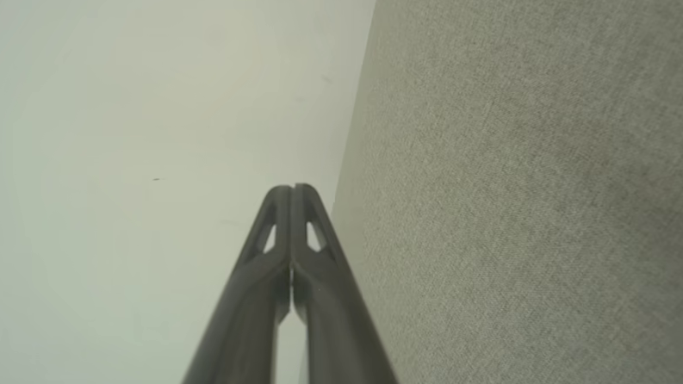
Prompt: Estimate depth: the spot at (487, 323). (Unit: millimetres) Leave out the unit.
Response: 207

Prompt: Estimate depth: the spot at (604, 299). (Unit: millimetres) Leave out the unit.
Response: 152

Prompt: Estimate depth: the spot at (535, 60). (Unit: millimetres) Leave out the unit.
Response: 188

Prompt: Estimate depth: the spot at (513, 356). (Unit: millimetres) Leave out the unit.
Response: 191

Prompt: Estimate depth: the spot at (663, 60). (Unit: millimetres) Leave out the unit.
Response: 137

